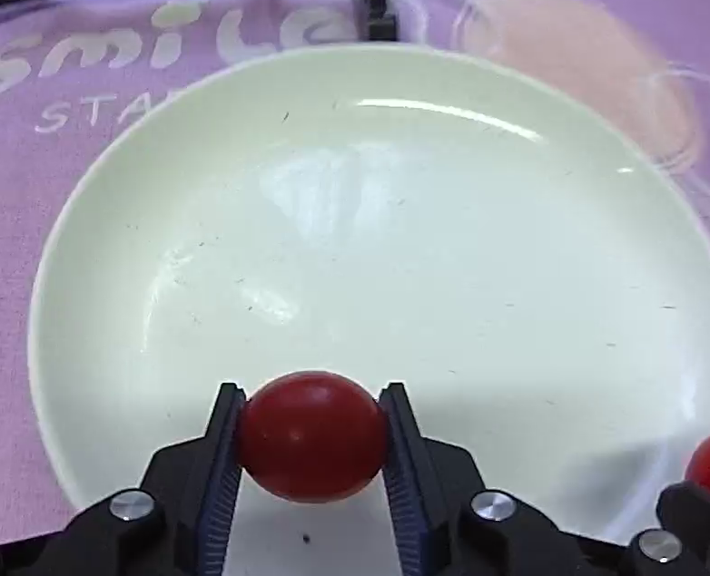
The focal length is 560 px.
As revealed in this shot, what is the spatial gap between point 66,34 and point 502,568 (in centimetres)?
35.7

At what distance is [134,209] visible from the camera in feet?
0.67

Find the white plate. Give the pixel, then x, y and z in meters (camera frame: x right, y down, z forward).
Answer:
[409,230], at (0.022, -0.023, 0.224)

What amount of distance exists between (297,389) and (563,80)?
26.2cm

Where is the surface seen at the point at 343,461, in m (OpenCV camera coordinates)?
(-0.002, 0.033, 0.104)

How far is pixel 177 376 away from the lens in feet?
0.60

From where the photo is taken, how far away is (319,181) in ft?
0.76

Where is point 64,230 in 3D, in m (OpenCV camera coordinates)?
(-0.102, -0.020, 0.177)

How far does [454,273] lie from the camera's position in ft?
0.70

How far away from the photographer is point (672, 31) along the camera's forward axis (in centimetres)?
33.0

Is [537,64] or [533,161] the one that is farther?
[537,64]

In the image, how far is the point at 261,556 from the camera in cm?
14.9

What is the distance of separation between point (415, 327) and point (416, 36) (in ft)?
0.64

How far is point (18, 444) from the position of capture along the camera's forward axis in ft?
0.54

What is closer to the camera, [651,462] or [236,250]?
[651,462]

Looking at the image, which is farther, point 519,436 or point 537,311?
point 537,311

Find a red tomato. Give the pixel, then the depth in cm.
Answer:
(311, 436), 10.3 cm

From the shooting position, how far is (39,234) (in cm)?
21.1

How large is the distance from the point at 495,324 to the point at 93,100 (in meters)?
0.22
